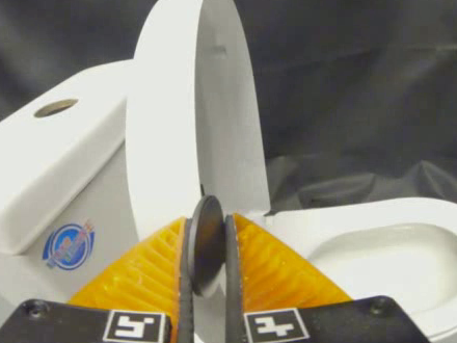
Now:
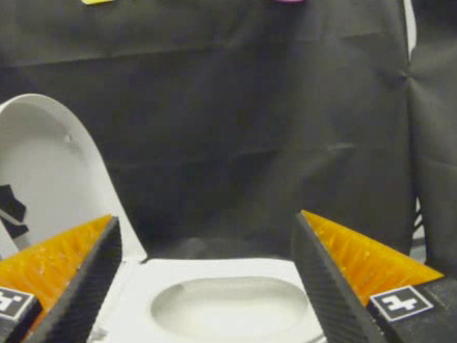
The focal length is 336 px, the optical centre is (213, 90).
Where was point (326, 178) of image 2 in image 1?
[436, 82]
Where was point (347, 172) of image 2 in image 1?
[453, 71]
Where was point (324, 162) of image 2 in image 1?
[432, 60]
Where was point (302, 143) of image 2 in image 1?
[411, 39]
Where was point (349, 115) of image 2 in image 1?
[455, 10]
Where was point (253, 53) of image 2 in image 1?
out of view
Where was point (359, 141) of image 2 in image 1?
out of view
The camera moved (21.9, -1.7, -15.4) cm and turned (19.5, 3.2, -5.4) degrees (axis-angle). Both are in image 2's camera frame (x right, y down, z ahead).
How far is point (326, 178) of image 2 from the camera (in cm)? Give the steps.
Match in image 1: (436, 82)
Lens distortion: too large to triangulate
Depth by eye ≈ 92.0 cm
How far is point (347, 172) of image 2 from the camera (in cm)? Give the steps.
Match in image 1: (453, 71)
Lens distortion: too large to triangulate
Depth by eye ≈ 90.6 cm
